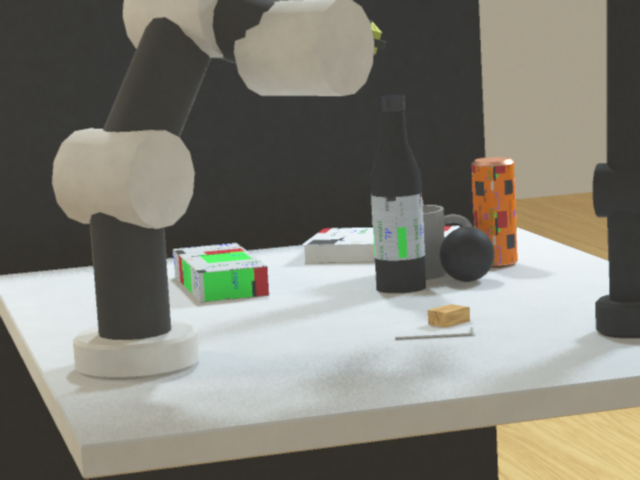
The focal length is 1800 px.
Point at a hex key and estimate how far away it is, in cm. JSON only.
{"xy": [437, 336], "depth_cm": 187.5}
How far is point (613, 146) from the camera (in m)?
1.816
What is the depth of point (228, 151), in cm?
257.9
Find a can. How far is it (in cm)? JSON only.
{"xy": [496, 206], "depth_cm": 223.3}
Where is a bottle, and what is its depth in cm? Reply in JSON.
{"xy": [397, 205], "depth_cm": 210.6}
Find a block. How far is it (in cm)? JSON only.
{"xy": [448, 315], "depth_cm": 192.4}
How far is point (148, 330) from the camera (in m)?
1.788
